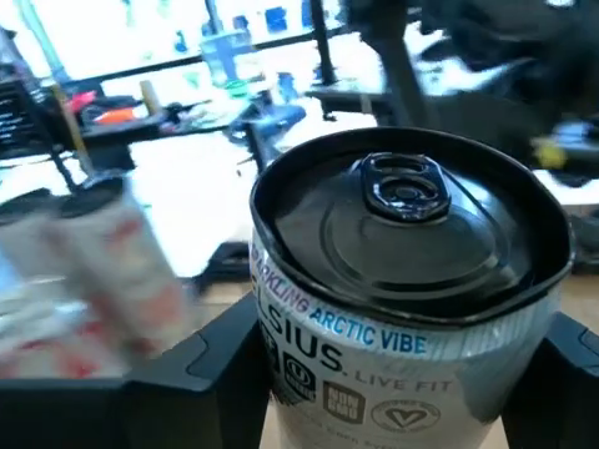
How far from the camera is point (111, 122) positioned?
84.44 inches

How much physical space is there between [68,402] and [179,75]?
151.34 inches

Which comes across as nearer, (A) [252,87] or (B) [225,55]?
(A) [252,87]

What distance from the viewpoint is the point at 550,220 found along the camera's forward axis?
6.9 cm

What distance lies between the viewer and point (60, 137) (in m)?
2.07

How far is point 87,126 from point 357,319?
247.3 centimetres

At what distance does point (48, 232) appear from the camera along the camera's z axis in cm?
27.4

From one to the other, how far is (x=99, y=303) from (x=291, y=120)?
103.80 inches

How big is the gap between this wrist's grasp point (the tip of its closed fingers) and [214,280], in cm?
59.6

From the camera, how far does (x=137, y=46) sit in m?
3.43

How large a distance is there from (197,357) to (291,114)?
2825mm

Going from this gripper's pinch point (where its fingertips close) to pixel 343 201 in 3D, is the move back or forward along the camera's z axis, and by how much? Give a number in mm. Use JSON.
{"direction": "back", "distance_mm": 34}

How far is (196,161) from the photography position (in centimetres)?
377.2

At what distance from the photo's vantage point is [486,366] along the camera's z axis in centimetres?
6.1

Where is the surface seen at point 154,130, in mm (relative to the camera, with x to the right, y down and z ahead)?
(-698, -454, 1997)

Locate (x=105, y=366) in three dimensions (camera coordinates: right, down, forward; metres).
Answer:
(-0.134, 0.098, 0.287)

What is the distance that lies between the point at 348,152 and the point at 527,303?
45mm

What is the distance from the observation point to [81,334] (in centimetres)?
27.2

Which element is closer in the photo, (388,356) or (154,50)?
(388,356)

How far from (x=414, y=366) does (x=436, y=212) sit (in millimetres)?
26

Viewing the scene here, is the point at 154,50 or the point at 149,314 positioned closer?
the point at 149,314

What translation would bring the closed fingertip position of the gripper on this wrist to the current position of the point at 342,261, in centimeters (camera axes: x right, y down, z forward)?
(-1.0, -1.4, -4.3)

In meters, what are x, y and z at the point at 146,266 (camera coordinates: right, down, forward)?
(-0.106, 0.029, 0.287)

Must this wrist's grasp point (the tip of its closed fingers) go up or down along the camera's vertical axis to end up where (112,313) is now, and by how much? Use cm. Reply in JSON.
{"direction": "down", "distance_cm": 4.2}

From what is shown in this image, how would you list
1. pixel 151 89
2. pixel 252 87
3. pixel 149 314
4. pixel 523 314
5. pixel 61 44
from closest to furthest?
pixel 523 314
pixel 149 314
pixel 151 89
pixel 252 87
pixel 61 44

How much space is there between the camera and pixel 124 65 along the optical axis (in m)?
3.50

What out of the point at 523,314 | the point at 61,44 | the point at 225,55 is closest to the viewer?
the point at 523,314
